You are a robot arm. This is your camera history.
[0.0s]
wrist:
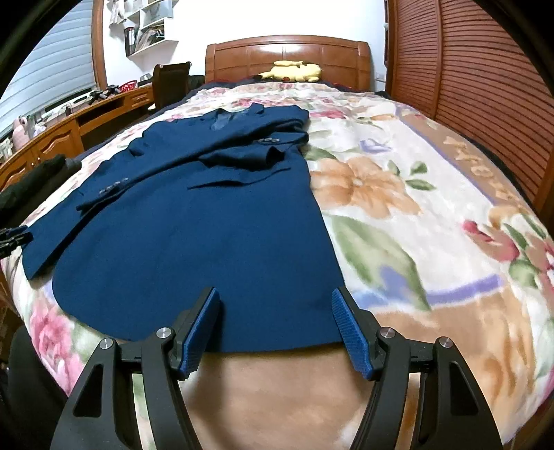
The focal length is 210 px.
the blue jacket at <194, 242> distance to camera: 166 millimeters.
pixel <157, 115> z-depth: 899 millimeters.
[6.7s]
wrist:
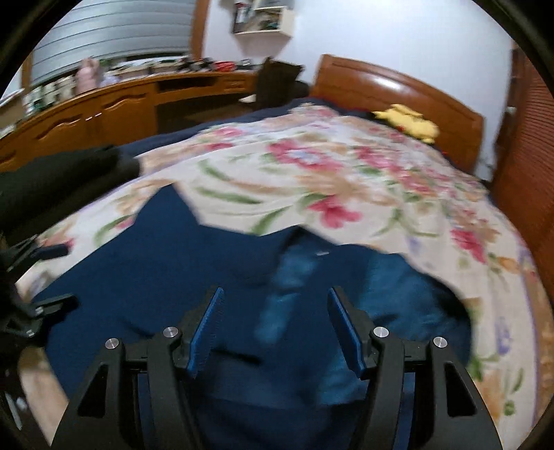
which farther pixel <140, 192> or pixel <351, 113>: Pixel <351, 113>.
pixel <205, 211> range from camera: 333 millimeters.
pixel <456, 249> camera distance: 341 millimeters.
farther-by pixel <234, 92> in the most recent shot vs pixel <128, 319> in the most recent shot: 1192 millimeters.
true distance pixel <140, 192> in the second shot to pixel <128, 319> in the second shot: 280 millimeters.
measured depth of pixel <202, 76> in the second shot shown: 1040 millimeters.
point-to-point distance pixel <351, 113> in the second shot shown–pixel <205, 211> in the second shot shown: 1323 millimeters.
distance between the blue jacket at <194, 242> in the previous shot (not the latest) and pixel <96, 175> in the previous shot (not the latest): 374 millimeters.
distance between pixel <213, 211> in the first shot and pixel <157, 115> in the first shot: 1108 millimeters.
